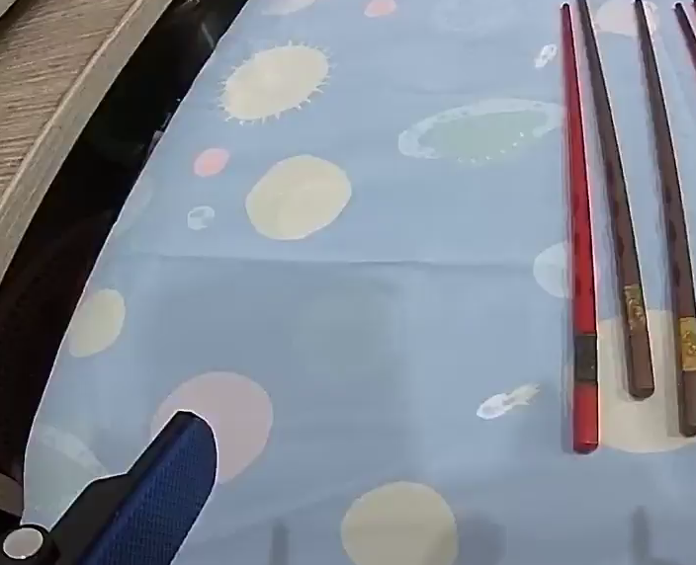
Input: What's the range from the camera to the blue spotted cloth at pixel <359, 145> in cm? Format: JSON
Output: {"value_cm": 27.1}
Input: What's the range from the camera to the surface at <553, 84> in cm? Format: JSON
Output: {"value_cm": 26.0}
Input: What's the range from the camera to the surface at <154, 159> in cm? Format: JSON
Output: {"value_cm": 31.1}
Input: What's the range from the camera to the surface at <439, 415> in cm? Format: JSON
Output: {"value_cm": 19.3}
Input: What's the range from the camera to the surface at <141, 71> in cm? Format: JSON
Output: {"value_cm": 57.5}
